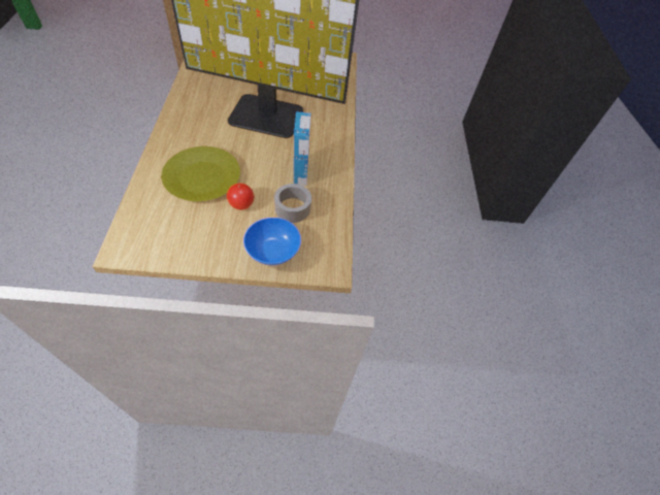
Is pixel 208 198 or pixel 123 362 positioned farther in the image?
pixel 208 198

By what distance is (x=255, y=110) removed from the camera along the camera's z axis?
138.7cm

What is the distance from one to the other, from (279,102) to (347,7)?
44.0 cm

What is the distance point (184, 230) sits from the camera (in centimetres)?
110.4

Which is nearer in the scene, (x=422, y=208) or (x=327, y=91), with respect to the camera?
(x=327, y=91)

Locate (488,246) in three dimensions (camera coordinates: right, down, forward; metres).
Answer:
(0.743, -0.002, 1.981)

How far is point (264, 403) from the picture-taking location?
3.784 ft

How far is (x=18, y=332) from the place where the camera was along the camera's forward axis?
1.569 metres

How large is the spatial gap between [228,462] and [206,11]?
136.4 centimetres

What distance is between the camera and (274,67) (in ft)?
4.046

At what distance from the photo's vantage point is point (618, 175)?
234.2 centimetres

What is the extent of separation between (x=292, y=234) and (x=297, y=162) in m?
0.207

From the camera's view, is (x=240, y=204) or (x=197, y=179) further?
(x=197, y=179)

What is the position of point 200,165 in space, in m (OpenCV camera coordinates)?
(-0.379, -0.240, 1.236)

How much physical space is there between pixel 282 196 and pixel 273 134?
10.85 inches

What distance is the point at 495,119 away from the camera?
2.009 meters

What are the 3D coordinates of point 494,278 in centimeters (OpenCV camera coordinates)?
(73.3, 14.0, 188.1)

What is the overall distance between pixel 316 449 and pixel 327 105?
116.9 cm

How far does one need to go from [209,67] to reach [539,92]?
3.981ft

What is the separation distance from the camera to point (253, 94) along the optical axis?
4.763ft

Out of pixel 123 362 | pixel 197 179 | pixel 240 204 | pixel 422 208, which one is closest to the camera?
pixel 123 362

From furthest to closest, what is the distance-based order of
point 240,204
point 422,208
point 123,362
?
1. point 422,208
2. point 240,204
3. point 123,362

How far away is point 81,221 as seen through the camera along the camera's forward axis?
73.90 inches
